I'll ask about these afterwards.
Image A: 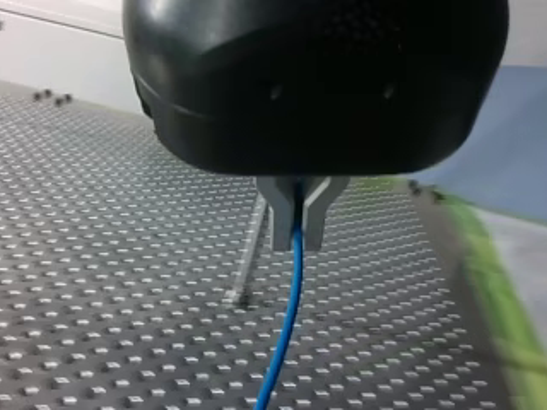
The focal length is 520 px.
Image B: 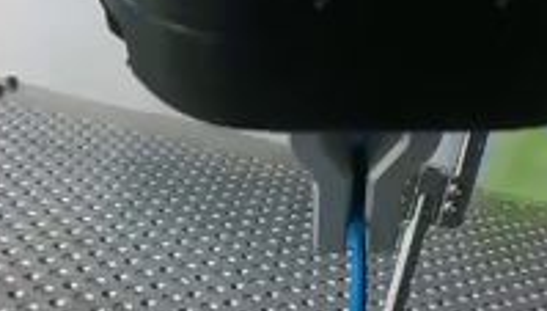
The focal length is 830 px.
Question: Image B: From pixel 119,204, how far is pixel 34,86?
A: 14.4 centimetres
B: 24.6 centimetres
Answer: B

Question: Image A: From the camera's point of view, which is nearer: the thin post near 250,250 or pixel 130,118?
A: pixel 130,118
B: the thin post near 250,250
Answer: B

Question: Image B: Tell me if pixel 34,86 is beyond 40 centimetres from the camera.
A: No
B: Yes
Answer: B

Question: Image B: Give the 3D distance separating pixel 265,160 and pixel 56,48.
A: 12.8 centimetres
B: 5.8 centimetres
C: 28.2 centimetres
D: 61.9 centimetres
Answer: D

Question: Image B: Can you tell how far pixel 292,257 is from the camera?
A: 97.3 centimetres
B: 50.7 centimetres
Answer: B

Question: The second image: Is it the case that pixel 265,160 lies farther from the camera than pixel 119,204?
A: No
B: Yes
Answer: B

